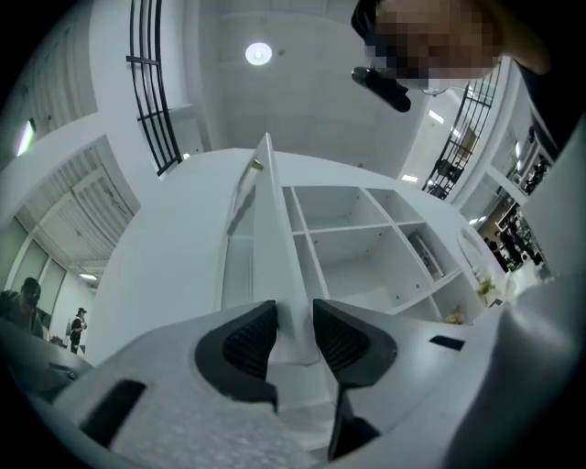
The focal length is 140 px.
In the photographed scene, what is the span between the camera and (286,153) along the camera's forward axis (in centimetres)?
178.8

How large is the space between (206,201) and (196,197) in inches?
5.61

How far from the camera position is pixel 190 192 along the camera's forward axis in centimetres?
105.2

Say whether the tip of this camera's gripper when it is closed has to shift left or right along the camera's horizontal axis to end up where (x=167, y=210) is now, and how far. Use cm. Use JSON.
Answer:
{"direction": "left", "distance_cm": 103.6}

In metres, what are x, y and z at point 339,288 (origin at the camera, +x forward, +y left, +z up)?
(0.591, -0.213, -0.251)

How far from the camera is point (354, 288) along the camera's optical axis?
59.2cm

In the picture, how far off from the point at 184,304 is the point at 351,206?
1044 mm

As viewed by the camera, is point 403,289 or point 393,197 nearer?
point 403,289

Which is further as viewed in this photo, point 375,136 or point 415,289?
point 375,136

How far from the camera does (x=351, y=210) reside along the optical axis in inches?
33.44

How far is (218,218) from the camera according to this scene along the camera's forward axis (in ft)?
2.750

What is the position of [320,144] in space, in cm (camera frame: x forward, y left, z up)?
(422.9, -97.0, 308.5)

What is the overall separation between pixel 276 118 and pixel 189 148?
9.604 feet

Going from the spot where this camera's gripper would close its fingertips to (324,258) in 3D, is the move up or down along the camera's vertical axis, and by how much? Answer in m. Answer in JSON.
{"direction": "down", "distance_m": 0.067}

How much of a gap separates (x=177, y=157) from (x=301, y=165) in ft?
6.813

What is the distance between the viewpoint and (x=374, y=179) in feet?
4.616

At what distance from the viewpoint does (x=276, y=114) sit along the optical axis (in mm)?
3536

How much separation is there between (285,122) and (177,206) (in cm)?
446.3

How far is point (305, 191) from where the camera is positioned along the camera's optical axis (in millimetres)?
712

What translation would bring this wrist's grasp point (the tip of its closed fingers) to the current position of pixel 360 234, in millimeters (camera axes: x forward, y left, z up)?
(433, -274, 47)

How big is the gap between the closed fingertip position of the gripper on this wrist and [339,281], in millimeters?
570

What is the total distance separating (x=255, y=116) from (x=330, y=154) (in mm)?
2848

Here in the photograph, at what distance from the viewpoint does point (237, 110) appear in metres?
3.238

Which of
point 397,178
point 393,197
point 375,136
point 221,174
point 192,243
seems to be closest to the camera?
point 192,243

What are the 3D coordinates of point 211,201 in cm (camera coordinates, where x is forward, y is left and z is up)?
(95.9, 62.0, 24.3)

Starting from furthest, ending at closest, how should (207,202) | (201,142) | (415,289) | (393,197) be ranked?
1. (201,142)
2. (207,202)
3. (393,197)
4. (415,289)

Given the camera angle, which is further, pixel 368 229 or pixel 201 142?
pixel 201 142
